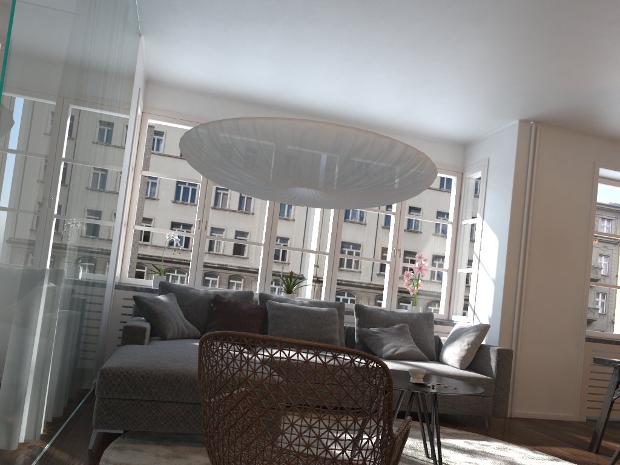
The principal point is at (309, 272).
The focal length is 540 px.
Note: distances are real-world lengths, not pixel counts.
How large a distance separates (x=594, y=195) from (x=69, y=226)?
4.84 meters

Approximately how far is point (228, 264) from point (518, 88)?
56502 millimetres

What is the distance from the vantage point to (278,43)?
411 cm

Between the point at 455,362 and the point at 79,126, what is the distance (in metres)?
3.38

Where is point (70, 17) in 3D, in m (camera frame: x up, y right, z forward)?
(0.94, -0.88, 1.97)

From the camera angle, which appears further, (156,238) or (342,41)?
(156,238)

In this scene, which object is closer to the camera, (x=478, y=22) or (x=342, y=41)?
(x=478, y=22)

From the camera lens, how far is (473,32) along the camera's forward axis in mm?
3645

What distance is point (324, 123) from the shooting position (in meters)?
2.39

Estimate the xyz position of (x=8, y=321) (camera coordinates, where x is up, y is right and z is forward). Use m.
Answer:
(-0.15, -0.95, 1.69)

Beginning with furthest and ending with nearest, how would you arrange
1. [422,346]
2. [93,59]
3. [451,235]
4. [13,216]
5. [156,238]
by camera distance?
[156,238] → [451,235] → [422,346] → [93,59] → [13,216]

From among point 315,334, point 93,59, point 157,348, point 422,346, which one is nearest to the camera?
point 93,59

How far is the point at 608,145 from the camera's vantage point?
534 cm

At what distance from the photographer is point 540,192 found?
16.8ft

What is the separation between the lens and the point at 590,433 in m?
4.57

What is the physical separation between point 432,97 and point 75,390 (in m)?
3.73

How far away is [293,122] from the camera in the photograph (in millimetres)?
2386

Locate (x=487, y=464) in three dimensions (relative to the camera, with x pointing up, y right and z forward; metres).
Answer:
(-1.12, 1.04, 3.13)

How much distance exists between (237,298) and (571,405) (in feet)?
11.0

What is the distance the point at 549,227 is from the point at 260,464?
4382mm

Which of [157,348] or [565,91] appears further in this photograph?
[565,91]

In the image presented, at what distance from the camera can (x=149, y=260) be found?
198 feet

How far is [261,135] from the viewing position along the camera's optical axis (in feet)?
8.04
